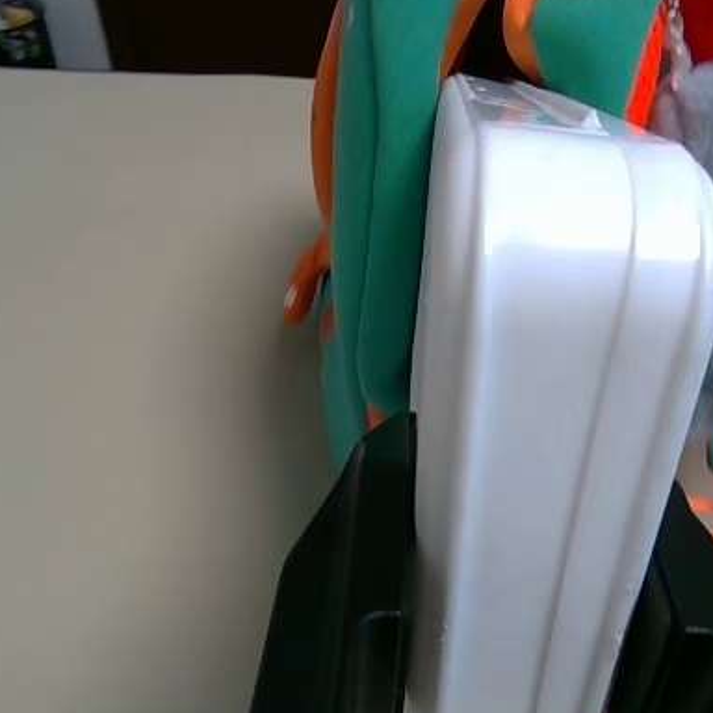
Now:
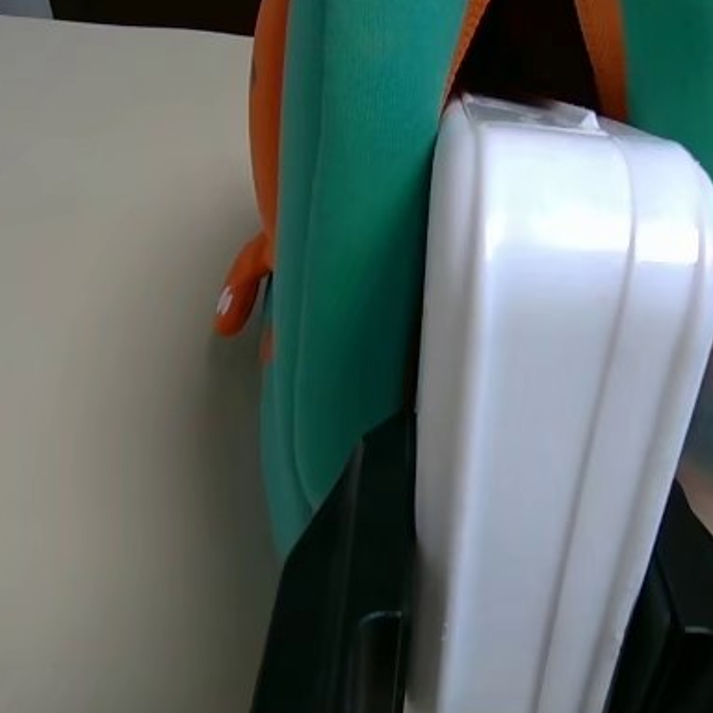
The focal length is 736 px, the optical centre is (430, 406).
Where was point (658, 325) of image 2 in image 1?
moved
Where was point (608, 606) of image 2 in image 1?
moved
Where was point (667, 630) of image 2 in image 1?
on the gripper
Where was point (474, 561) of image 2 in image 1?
moved
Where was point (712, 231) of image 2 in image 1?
on the gripper
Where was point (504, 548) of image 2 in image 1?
moved
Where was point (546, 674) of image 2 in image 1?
moved
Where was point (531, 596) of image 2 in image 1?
moved
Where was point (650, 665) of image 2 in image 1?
on the gripper
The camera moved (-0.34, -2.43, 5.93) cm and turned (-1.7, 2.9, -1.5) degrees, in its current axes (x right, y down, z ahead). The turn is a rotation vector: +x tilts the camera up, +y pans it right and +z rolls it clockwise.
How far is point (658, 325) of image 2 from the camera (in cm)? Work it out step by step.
In image 1: it moved, so can't triangulate
Depth by eye ≈ 7.5 cm
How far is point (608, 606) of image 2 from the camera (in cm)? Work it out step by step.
In image 1: it moved, so can't triangulate
Depth by eye ≈ 9.1 cm
